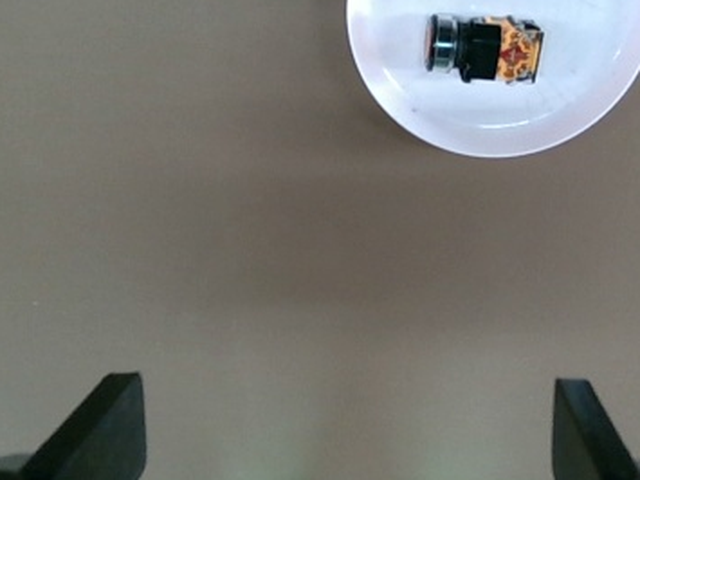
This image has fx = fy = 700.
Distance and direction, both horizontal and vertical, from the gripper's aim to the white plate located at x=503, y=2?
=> 76 millimeters to the right / 113 millimeters up
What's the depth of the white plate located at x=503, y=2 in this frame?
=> Approx. 427 millimeters
